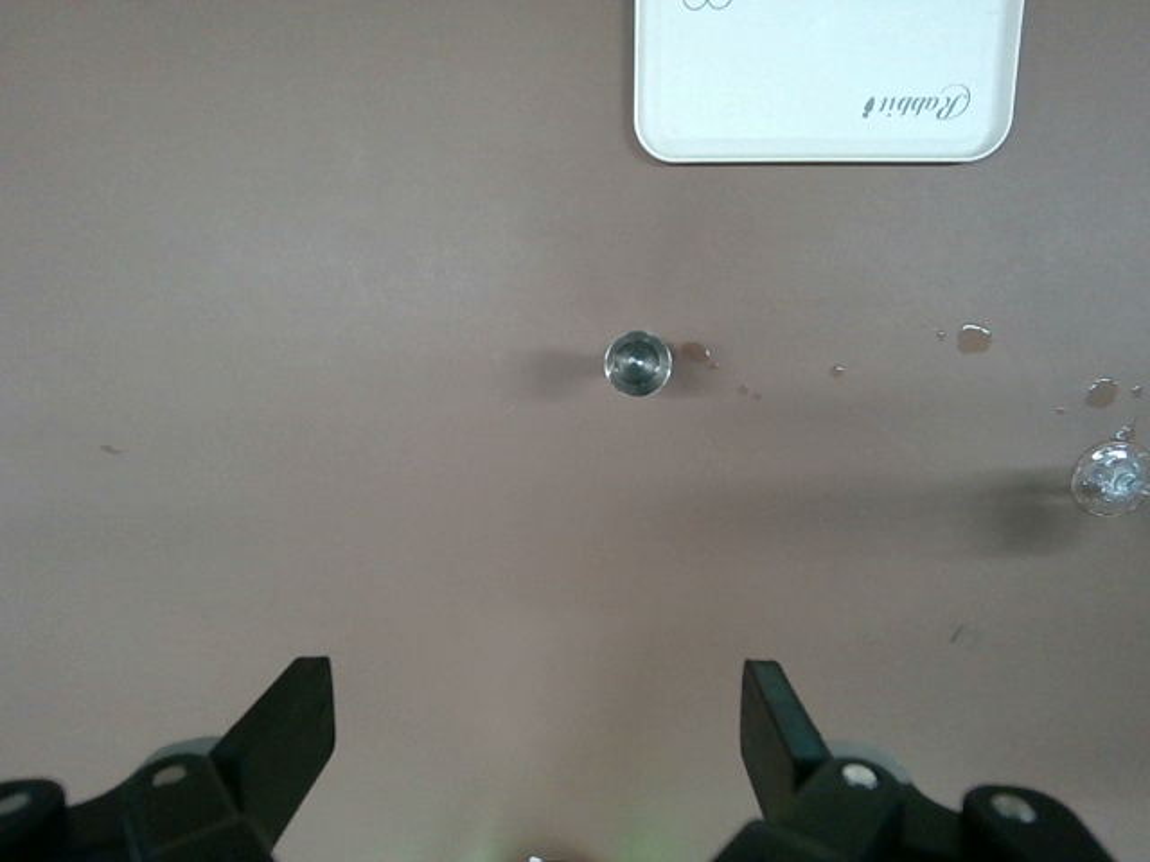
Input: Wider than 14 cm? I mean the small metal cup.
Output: no
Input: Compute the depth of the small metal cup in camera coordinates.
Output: 57.9 cm.
